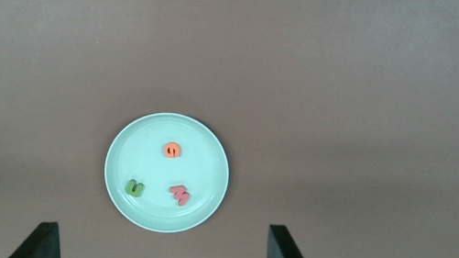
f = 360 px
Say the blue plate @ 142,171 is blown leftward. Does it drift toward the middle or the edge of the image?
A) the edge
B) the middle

A)

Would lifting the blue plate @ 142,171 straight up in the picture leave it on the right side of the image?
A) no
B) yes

A)

